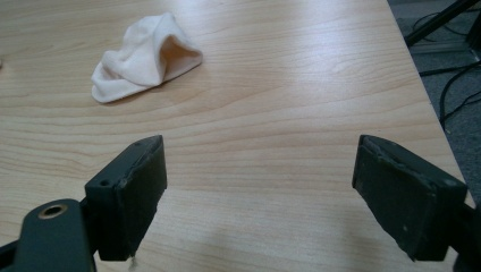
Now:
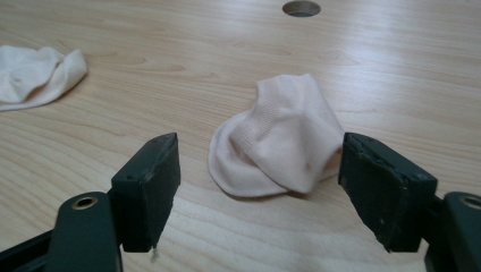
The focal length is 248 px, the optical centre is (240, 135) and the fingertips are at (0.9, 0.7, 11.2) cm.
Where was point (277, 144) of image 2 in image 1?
[137, 59]
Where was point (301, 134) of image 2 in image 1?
[154, 48]
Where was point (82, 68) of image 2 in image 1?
out of view
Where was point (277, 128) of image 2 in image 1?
[138, 50]
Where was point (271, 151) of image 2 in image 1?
[132, 64]
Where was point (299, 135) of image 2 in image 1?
[154, 49]
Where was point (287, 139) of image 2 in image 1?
[146, 55]
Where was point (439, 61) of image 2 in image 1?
out of view
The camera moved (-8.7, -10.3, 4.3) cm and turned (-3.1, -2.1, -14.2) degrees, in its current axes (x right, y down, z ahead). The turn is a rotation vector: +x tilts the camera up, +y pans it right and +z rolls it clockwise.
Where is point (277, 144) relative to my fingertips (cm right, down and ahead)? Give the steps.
In image 1: (137, 59)
Lens distortion: small
Corrected for the turn = (137, 59) rotated by (3.1, 2.1, 14.2) degrees = (169, 23)
Shift in y = 23 − 144 = -121 px
Pixels from centre = 23 − 135 = -112 px
Depth = (focal length × move down − pixels from centre × move ahead) ÷ shift = (248 × (-10.3) − (-112) × 4.3) ÷ (-121) = (-2554.4 − (-481.6)) ÷ (-121) = -2072.8 ÷ (-121) = 17.1 cm
Right of the camera = (x − centre x) × depth ÷ focal length = (277 − 240) × 17.1 ÷ 248 = 2.6 cm
Down from the camera = (y − centre y) × depth ÷ focal length = (144 − 135) × 17.1 ÷ 248 = 0.6 cm
From the fingertips = (right, down, depth) − fingertips = (2.6, 0.6, 17.1) − (0.9, 0.7, 11.2) = (1.7, -0.1, 5.9) cm
Is that point where the fingertips would close? no
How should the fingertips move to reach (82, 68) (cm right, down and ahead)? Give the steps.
In image 1: out of view, so can't triangulate
Depth by eye ≈ 25.2 cm
Right of the camera ≈ -16.2 cm
Down from the camera ≈ -6.9 cm
From the fingertips = (right, down, depth) − fingertips = (-16.2, -6.9, 25.2) − (0.9, 0.7, 11.2) = (-17.1, -7.6, 14.0) cm
Is that point where the fingertips would close? no
